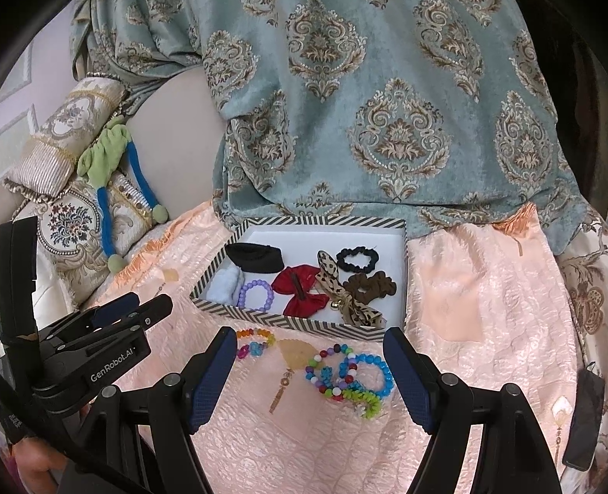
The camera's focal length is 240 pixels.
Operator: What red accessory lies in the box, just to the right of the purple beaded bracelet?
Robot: Bow
Operator: how far is the striped box @ column 289, row 326 from the point at column 320, row 100 in real life
[inches] Format: JSON
Robot: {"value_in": 17.6}
Operator: How far away from the viewer does the point at column 303, row 329 sit? [inches] Format: JSON
Robot: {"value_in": 11.8}
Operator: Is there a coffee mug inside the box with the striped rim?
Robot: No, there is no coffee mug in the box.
Operator: Please report the distance between the lens and the striped box @ column 289, row 326. [inches] Format: JSON
Robot: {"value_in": 12.1}
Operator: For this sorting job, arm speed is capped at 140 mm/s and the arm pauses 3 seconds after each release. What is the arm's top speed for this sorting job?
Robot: 140 mm/s
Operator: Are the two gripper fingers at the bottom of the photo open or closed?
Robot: Open
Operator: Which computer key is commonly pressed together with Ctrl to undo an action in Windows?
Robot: The Z key
